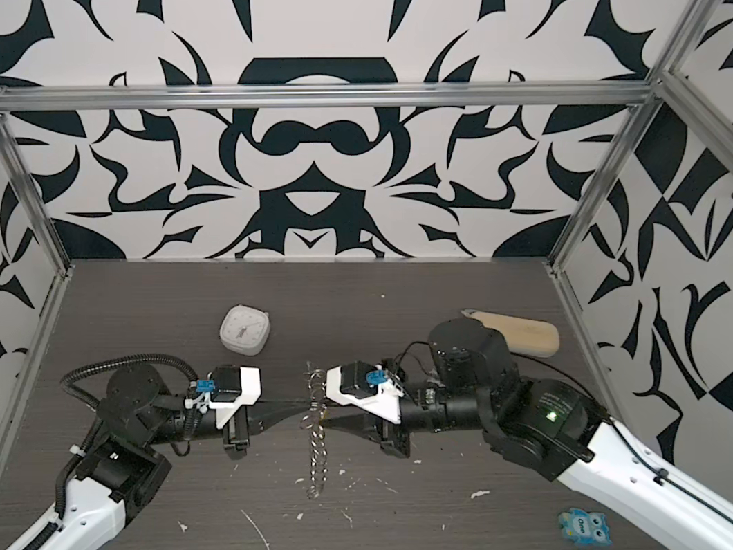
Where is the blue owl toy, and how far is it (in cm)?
(592, 530), 83.3 cm
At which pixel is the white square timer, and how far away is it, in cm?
(244, 329), 106.8 cm
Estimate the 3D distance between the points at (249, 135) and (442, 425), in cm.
70.8
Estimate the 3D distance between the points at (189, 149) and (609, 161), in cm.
84.0
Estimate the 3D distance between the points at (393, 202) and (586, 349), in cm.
52.4
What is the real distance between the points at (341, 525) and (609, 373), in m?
0.671
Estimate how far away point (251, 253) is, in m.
1.259
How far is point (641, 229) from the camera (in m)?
1.000
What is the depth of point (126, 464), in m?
0.573
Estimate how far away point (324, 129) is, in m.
1.016
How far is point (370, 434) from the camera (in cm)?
57.3
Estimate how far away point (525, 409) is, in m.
0.491
